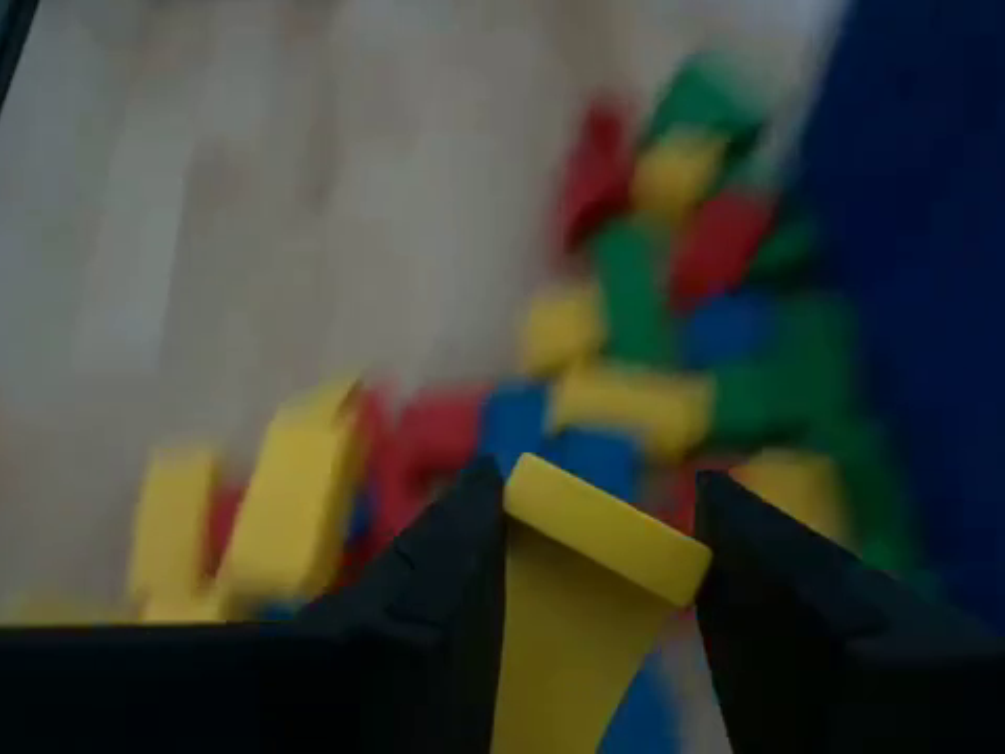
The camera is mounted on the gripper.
the small yellow plastic cube at <679, 164> est. width = 38 mm
the small yellow plastic cube at <679, 164> depth estimate = 342 mm
